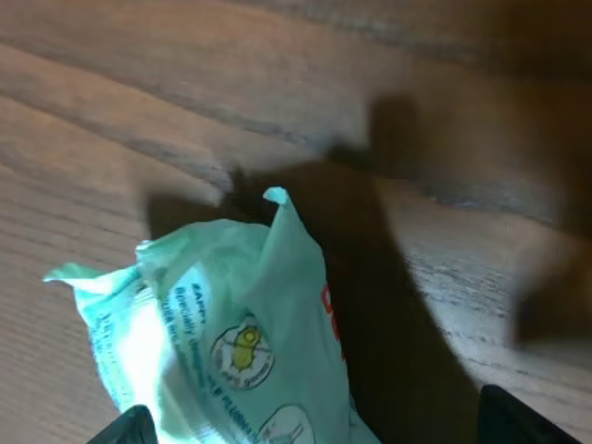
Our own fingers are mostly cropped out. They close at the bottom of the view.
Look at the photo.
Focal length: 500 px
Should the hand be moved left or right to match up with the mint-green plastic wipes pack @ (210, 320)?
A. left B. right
A
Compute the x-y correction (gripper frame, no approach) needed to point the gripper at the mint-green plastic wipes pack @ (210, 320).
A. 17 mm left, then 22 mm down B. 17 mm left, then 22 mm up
B
